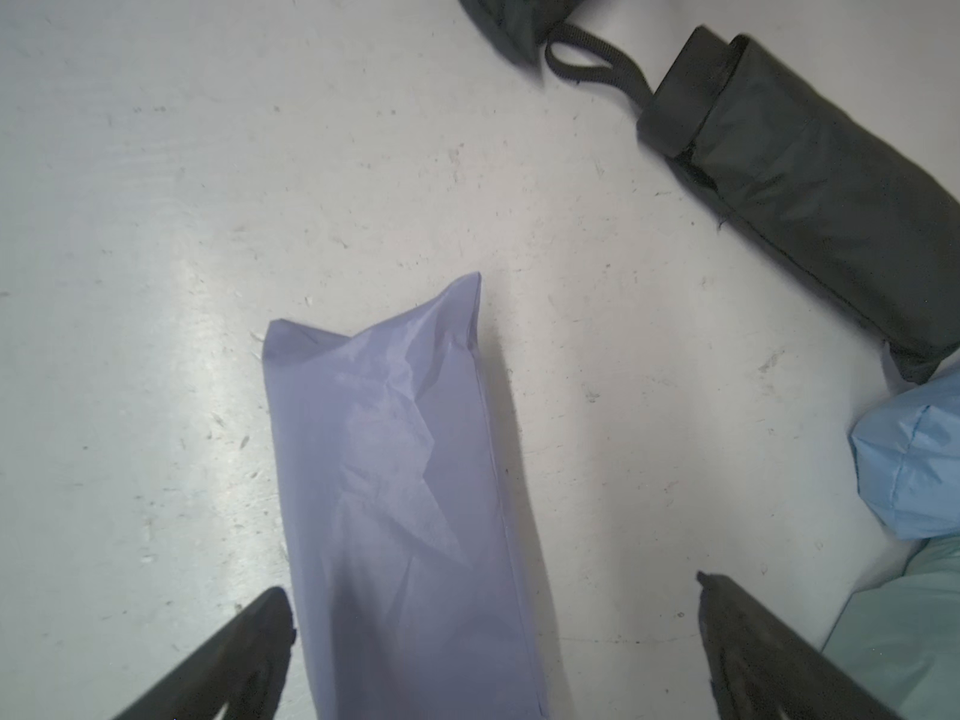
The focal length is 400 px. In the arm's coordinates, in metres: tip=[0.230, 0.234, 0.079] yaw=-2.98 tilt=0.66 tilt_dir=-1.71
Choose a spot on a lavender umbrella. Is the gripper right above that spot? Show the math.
Lavender umbrella: pixel (392, 486)
Spot straight below the gripper: (443, 570)
Error right in the image ≈ -0.016 m
Error up in the image ≈ 0.022 m
Image right, in the arm's axes = (cos(yaw), sin(yaw)) = (cos(-2.98), sin(-2.98)) = (-0.987, -0.161)
Image up, in the arm's axes = (-sin(yaw), cos(yaw)) = (0.161, -0.987)
Move = error right × image right + error up × image up = -0.016 × (-0.987, -0.161) + 0.022 × (0.161, -0.987) = (0.019, -0.019) m
New position = tip + move = (0.230, 0.234) + (0.019, -0.019) = (0.249, 0.215) m
Distance to move = √(0.019² + (-0.019)²) = 0.027 m
Lined up (within 0.02 m)? 0.027 ≥ 0.02, so no
